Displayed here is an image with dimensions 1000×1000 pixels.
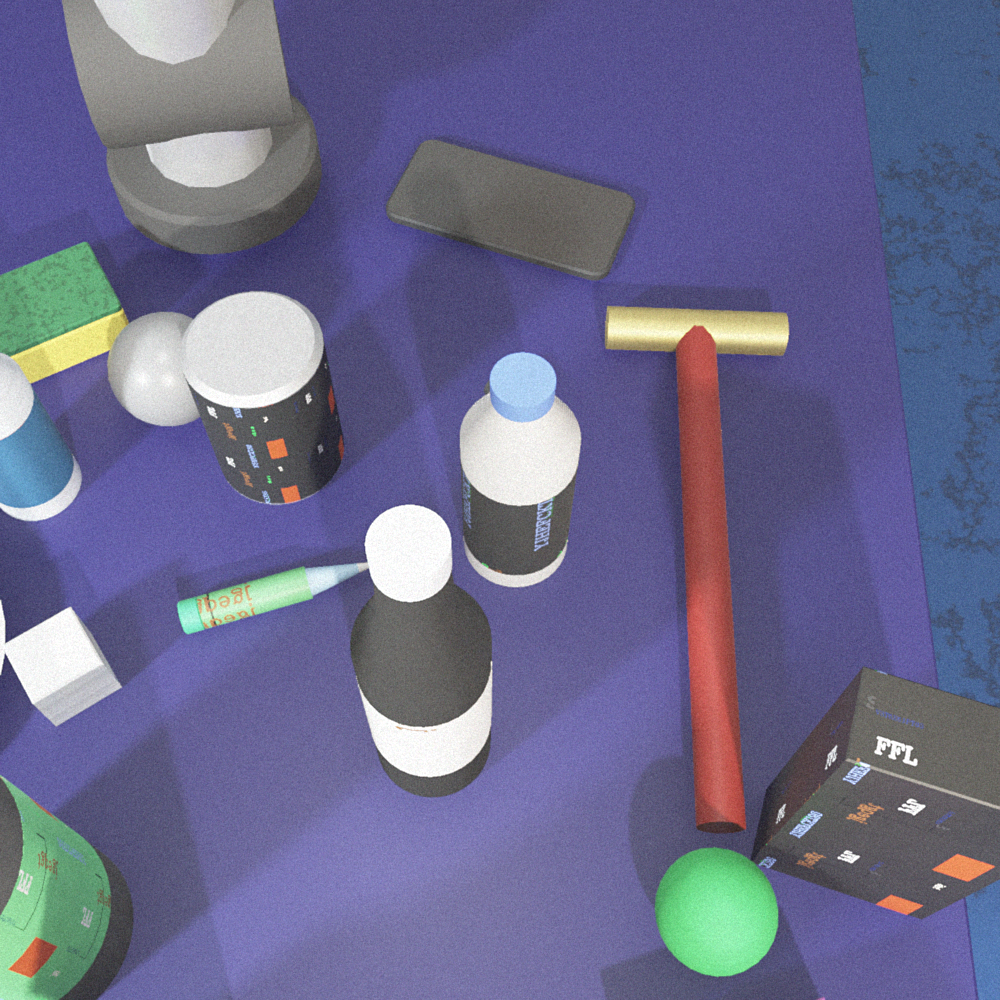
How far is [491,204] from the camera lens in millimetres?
784

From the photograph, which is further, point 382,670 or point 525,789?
point 525,789

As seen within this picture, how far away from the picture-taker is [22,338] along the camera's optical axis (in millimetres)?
692

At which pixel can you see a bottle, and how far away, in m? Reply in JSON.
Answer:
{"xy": [422, 658], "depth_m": 0.458}

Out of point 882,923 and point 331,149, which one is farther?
point 331,149

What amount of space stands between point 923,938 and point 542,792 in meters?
0.198

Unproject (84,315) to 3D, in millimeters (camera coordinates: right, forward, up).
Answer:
(-249, 701, 111)

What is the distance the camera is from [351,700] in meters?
0.624

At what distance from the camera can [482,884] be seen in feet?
1.900

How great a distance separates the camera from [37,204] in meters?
0.791

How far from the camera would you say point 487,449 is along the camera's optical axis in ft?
1.817

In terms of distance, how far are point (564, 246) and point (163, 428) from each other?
0.282 metres

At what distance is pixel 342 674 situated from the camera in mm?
631

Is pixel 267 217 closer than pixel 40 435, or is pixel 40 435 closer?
pixel 40 435

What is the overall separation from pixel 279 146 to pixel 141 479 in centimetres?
24.5

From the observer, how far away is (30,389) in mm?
613

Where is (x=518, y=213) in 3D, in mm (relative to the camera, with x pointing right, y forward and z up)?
(12, 780, 191)

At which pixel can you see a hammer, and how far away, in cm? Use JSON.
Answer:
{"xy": [705, 529], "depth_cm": 64.7}

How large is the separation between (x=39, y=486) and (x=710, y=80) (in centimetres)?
54.8
